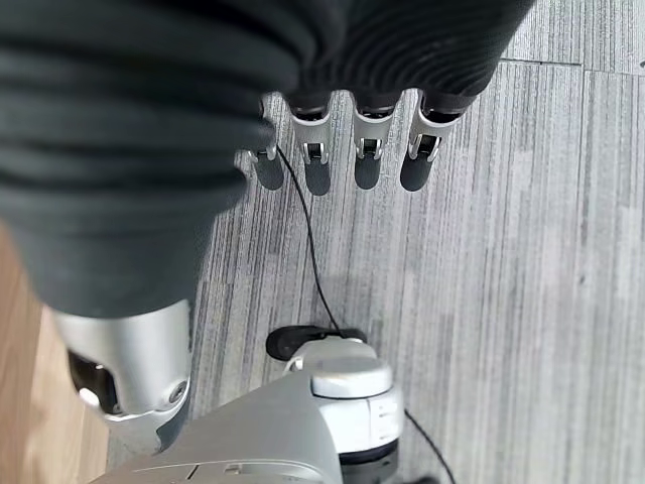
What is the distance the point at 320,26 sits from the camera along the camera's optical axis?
0.061 metres

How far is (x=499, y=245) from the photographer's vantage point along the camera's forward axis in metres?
0.578

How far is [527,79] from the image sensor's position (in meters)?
0.591

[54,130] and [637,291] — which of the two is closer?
[54,130]

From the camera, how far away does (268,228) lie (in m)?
0.611

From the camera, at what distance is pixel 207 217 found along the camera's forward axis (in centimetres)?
6.6

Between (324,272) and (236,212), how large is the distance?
206mm

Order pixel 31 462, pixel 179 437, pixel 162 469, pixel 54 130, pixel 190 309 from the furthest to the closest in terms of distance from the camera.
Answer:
pixel 31 462 > pixel 179 437 > pixel 162 469 > pixel 190 309 > pixel 54 130

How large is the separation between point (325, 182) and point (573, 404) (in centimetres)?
65.0

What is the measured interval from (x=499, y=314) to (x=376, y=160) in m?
0.516

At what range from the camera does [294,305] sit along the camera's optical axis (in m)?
0.598

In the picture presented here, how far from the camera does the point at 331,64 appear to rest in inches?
2.96

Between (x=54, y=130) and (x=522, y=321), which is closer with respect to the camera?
(x=54, y=130)

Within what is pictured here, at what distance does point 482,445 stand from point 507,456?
4.6cm

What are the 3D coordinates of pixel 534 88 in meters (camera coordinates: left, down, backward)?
(-0.425, -0.315, -0.589)

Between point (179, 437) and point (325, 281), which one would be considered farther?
point (325, 281)

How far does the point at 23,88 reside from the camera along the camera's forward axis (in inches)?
1.59

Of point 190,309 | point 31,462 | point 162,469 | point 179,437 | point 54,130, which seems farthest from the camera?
point 31,462

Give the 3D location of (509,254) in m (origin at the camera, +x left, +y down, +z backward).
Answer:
(-0.367, -0.006, -0.575)

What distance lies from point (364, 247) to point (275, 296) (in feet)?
0.628

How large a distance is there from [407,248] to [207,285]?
386mm

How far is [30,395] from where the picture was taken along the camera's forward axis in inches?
21.96

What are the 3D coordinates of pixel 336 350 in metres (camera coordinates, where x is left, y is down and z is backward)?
(-0.032, 0.099, -0.341)
